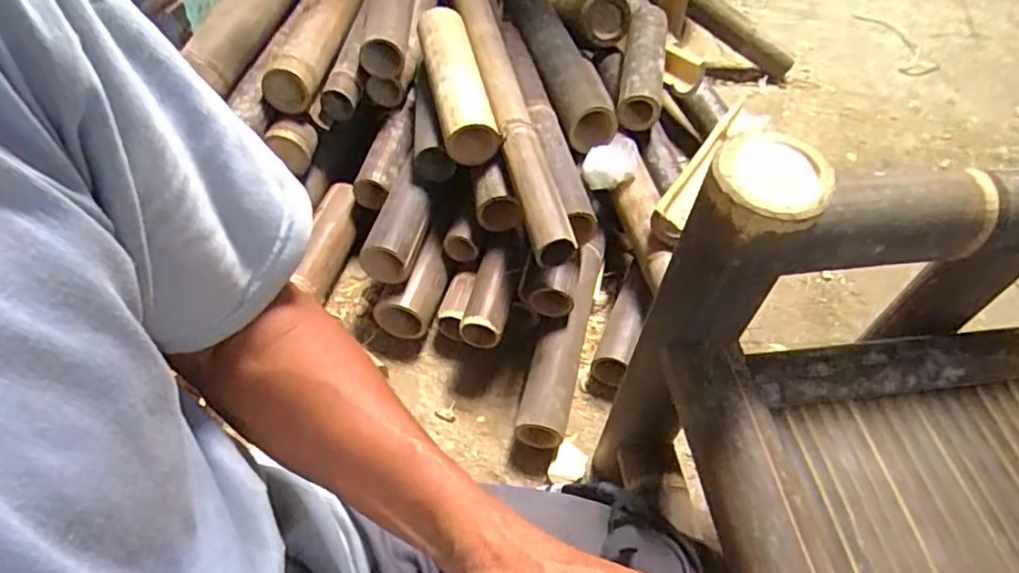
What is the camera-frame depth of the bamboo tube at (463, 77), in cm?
87.4
